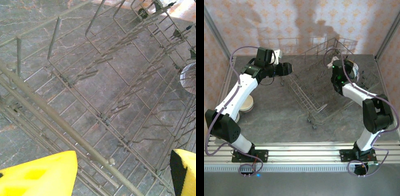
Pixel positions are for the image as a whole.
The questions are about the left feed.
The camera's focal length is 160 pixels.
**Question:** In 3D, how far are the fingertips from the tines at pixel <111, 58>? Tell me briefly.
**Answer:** Measured from the fingertips, the tines at pixel <111, 58> is 36.6 cm away.

